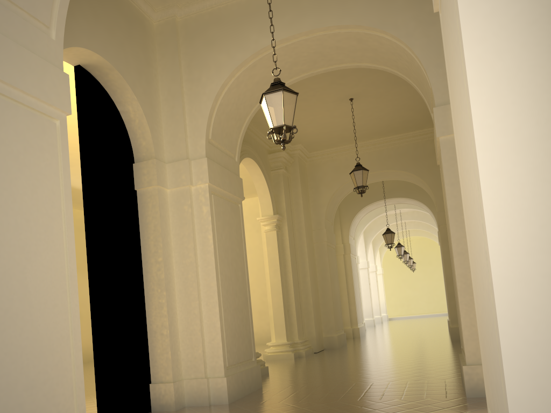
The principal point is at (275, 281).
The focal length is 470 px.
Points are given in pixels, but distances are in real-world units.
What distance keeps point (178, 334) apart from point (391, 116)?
30.7 feet

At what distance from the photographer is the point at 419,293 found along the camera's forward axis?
4022 cm

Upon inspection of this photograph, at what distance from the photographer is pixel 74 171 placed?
15750 mm

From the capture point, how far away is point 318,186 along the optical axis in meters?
15.9

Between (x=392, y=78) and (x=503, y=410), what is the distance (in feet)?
34.2

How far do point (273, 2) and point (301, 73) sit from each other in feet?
4.45

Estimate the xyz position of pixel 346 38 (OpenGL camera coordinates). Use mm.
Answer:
(1123, 3833, -7424)

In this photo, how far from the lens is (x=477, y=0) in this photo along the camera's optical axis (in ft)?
7.29

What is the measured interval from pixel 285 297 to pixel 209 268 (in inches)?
267

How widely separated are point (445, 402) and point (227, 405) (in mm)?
3225

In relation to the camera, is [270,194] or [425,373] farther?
[270,194]

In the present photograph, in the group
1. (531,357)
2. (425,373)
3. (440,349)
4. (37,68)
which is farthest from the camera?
(440,349)

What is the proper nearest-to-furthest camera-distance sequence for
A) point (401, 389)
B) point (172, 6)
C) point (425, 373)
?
point (401, 389), point (172, 6), point (425, 373)

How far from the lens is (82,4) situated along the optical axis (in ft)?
20.7

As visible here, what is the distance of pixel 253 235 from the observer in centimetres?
2147

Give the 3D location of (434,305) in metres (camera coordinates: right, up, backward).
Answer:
(13.42, -2.03, -39.78)

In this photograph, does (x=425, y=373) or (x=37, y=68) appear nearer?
(x=37, y=68)

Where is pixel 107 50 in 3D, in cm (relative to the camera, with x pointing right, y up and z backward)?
(-240, 329, -671)

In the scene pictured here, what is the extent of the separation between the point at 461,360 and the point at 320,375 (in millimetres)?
3435

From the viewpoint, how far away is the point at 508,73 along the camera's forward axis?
217 cm

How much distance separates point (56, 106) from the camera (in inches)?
182

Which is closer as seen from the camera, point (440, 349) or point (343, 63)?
point (343, 63)

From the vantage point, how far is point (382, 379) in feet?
27.5
